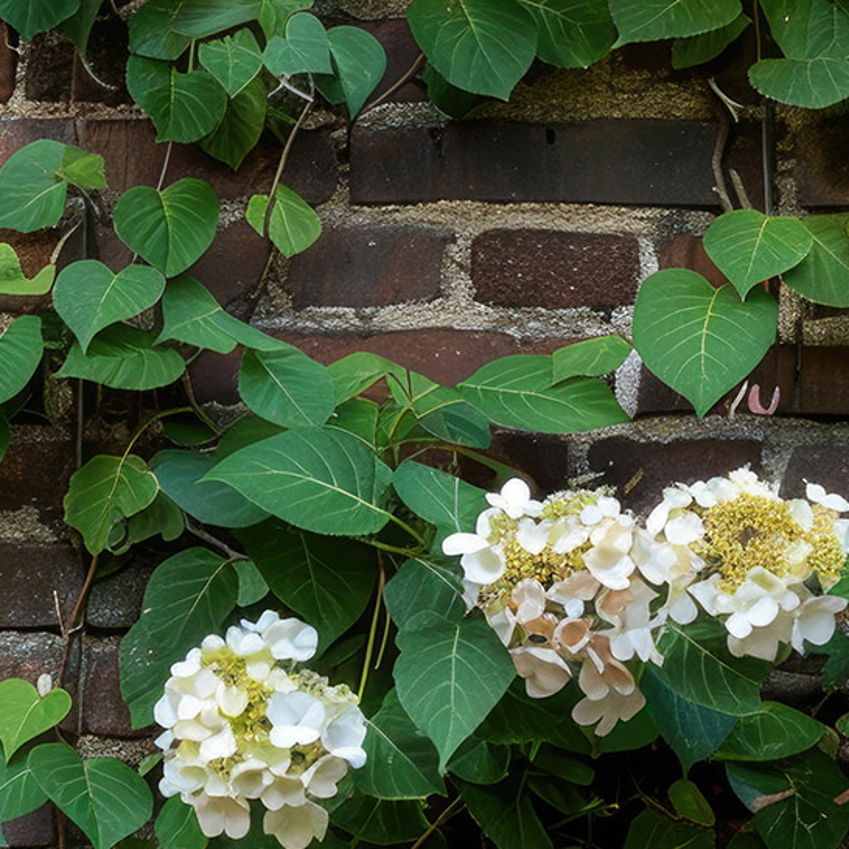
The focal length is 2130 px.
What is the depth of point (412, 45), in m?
1.15
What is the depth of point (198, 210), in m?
1.11
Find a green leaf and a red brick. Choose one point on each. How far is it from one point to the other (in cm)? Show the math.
Green leaf: at (311, 481), depth ≈ 100.3 cm
Red brick: at (545, 160), depth ≈ 114.6 cm
Offset across the image ≈ 20.2 cm
Depth offset = 114.6 - 100.3 = 14.3 cm
Distance = √(offset across the image² + depth offset²) = √(20.2² + 14.3²) = 24.7 cm
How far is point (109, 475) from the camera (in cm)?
110.1
